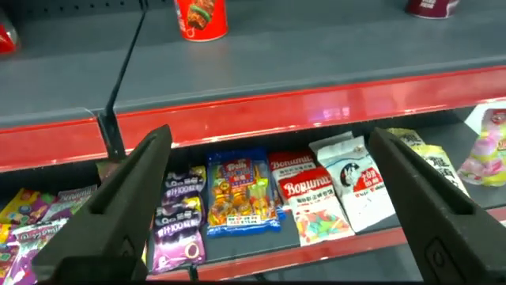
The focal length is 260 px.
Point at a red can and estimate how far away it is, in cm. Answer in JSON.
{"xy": [201, 13], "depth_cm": 31.7}
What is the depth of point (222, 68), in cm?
28.2
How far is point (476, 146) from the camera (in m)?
0.594
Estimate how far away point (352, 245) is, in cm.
57.7
